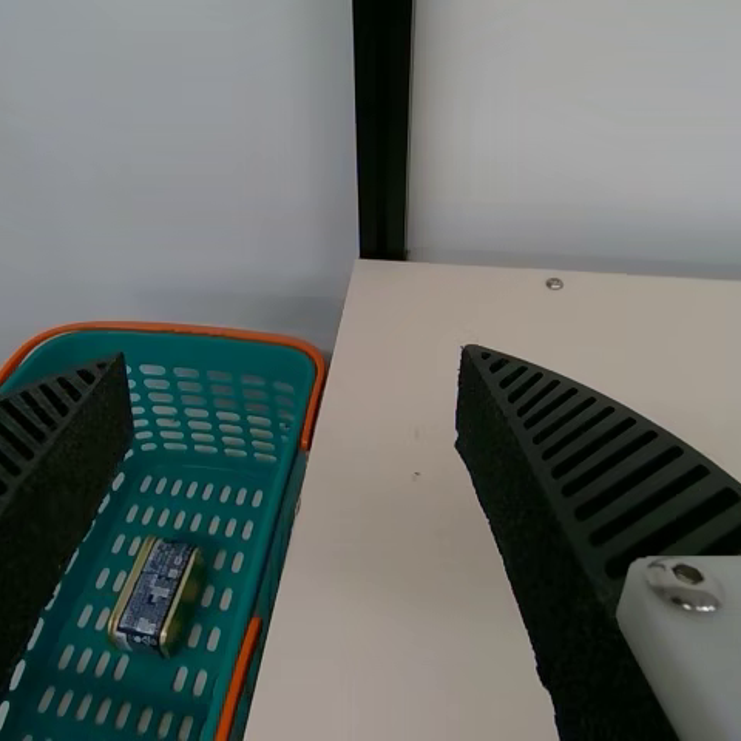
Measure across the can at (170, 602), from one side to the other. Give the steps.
Real size ≈ 6.9 cm
Edge pixels: (128, 583), (194, 613)
Apparent size = √((194 − 128)² + (613 − 583)²) = 72 px
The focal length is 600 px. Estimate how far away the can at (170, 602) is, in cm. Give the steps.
Depth = focal length × real size ÷ apparent size = 600 × 6.9 ÷ 72 = 57.5 cm
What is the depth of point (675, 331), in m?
0.466
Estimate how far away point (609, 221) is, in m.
0.540
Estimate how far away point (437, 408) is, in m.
0.429
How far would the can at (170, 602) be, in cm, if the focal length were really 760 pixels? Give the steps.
Depth = focal length × real size ÷ apparent size = 760 × 6.9 ÷ 72 = 72.8 cm
